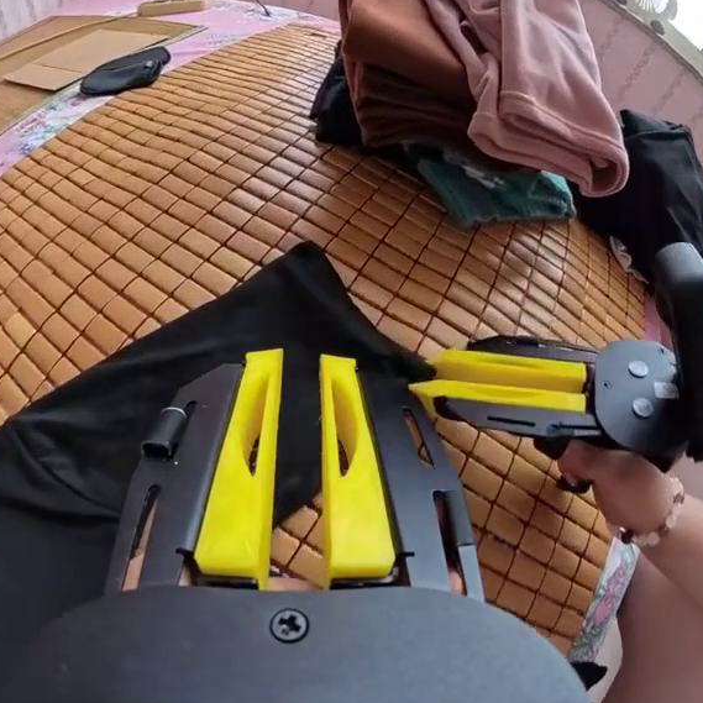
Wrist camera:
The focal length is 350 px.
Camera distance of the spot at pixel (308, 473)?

The camera is 9.7 in from the spot at pixel (308, 473).

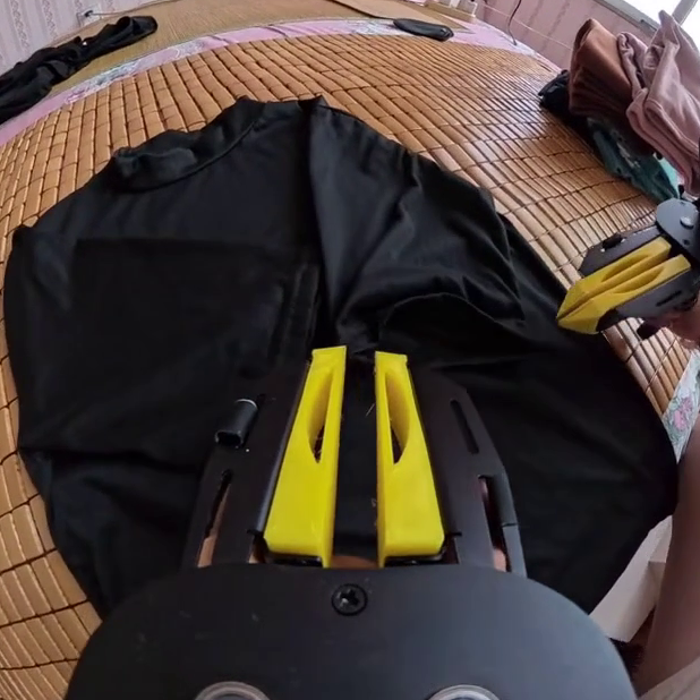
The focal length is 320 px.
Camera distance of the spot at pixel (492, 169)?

The camera is 13.8 in from the spot at pixel (492, 169).

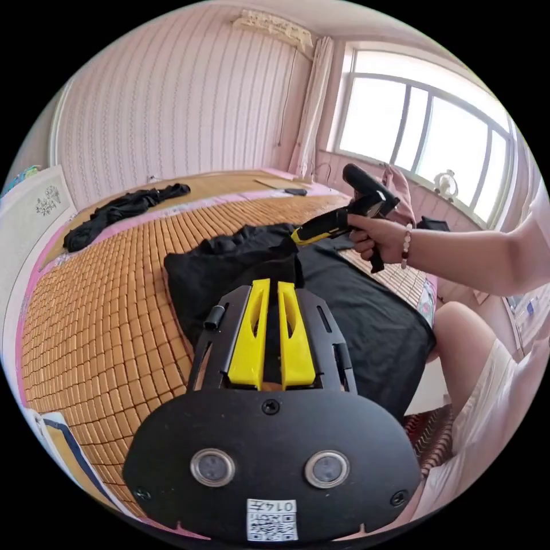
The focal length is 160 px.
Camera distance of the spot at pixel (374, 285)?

The camera is 16.4 in from the spot at pixel (374, 285).

